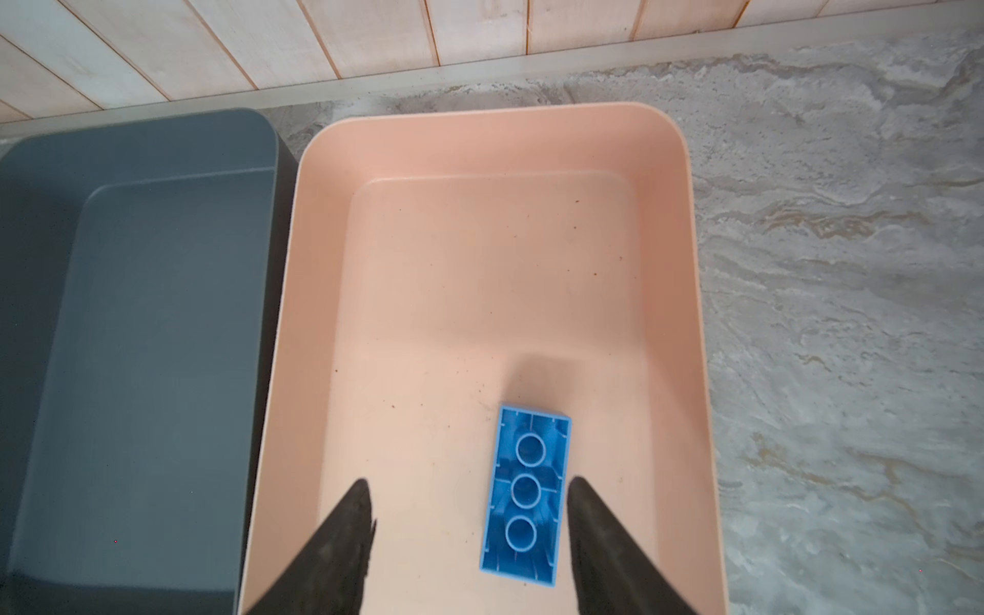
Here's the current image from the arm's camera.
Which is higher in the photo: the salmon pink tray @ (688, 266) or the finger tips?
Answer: the salmon pink tray @ (688, 266)
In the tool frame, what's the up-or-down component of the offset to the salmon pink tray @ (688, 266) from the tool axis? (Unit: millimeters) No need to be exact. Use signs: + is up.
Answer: +35
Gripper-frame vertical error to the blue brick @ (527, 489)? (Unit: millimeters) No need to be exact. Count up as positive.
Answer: -49
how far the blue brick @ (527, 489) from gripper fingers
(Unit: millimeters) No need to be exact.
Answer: 67
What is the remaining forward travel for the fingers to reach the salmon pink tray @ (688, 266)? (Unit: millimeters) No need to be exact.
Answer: 73
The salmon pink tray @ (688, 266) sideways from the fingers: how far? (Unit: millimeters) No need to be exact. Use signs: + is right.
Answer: +95
